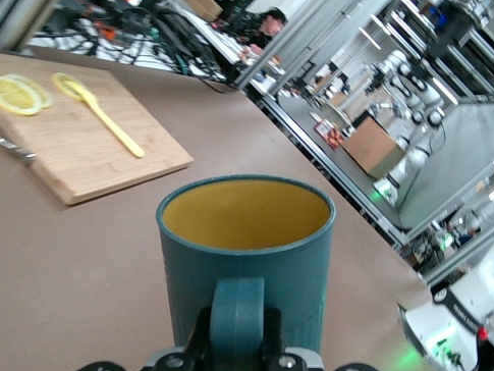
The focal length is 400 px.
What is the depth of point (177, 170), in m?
0.696
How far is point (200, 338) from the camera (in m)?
0.134
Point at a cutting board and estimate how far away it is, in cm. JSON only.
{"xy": [83, 162], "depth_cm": 47.9}
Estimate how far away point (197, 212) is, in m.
0.192
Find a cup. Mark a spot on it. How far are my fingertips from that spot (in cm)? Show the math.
Where the fingertips would meet: pixel (239, 331), depth ≈ 16.4 cm
Cup: pixel (245, 239), depth ≈ 20.7 cm
Ahead = object depth - fingertip depth = 20.7 - 16.4 = 4.3 cm
Right of the fingertips ≈ 0.1 cm
Down from the fingertips ≈ -3.2 cm
Distance = sqrt(ahead^2 + right^2 + down^2) = sqrt(4.3^2 + 0.1^2 + (-3.2)^2) = 5.4 cm
